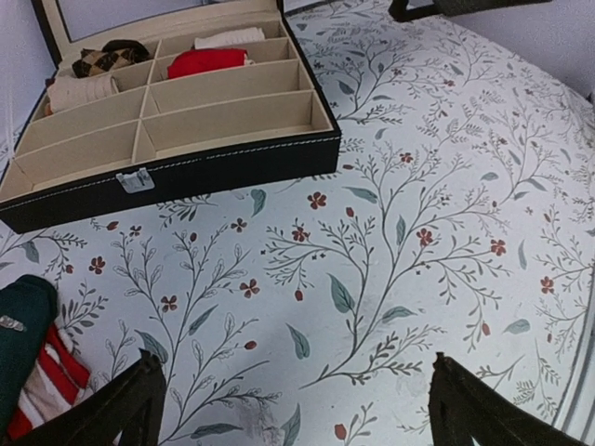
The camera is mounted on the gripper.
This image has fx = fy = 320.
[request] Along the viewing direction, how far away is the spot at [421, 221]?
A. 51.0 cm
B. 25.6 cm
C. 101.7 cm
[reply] B
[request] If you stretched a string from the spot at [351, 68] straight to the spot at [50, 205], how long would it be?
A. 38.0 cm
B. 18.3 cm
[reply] A
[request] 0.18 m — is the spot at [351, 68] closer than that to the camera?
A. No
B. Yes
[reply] A
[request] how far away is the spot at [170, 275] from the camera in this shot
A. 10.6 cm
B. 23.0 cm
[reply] B
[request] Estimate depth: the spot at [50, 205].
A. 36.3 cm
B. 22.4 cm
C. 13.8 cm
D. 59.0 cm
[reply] B
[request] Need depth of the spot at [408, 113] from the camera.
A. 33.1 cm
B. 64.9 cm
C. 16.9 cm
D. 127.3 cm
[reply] A
